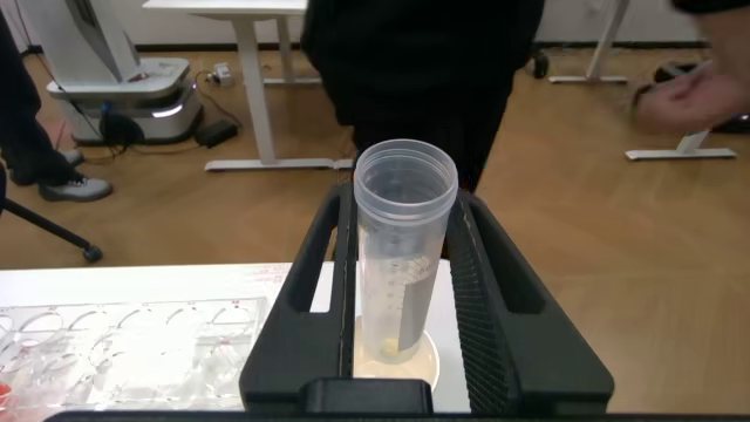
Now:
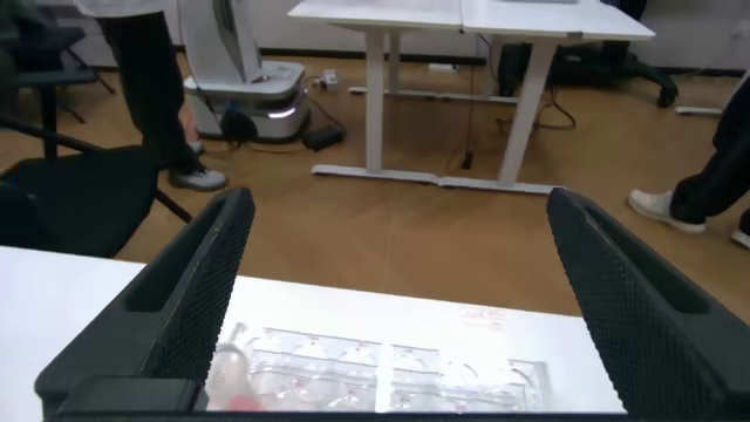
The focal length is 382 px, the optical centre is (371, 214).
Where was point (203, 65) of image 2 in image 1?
[66, 66]
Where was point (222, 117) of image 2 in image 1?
[99, 121]
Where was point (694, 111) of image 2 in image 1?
[564, 80]
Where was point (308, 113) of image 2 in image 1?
[201, 109]
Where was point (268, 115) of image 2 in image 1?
[153, 115]
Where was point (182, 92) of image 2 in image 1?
[37, 97]
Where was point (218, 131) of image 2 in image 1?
[97, 137]
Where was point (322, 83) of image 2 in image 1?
[215, 78]
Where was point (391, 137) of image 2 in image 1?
[288, 127]
